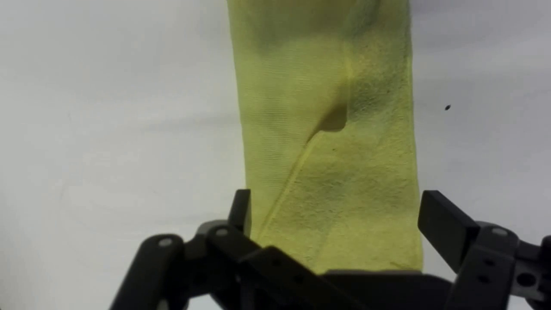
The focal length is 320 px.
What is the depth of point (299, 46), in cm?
24.6
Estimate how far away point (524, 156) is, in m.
0.263
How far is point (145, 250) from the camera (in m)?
0.102
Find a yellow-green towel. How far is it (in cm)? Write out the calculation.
Location: (322, 51)
Endpoints: (243, 138), (413, 129)
Apparent span = √((413 − 243)² + (138 − 129)²) = 170 px
Real span ≈ 14.3 cm
Distance = focal length × real span / apparent span = 320 × 14.3 / 170 = 26.9 cm
